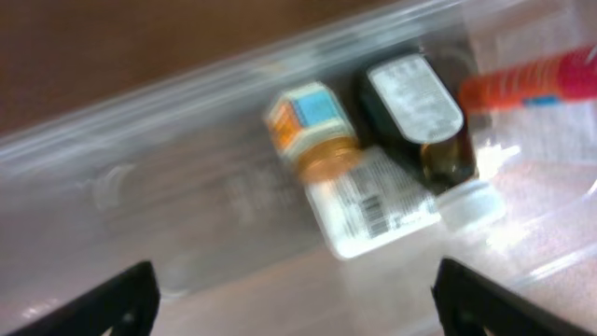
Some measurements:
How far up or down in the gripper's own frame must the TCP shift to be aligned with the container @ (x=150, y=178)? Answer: 24mm down
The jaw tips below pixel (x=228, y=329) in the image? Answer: No
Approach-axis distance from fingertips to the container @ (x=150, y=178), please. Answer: 109mm
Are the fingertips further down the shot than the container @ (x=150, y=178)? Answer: Yes
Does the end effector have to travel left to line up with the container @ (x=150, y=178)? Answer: Yes
